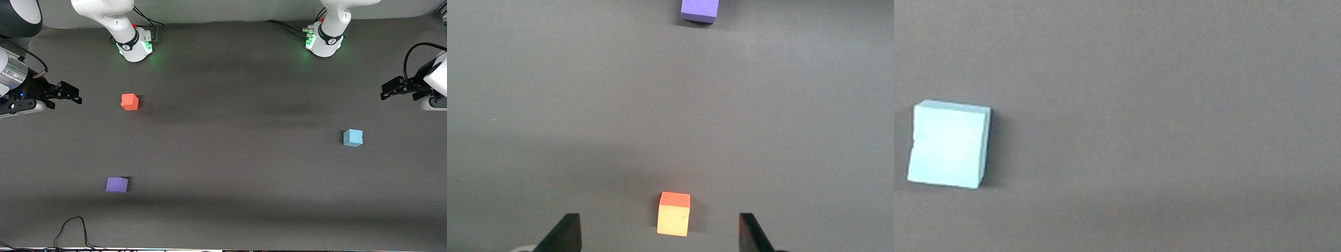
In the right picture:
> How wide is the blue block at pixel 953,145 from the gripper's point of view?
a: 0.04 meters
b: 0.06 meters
b
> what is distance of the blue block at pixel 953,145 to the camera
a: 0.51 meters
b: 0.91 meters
a
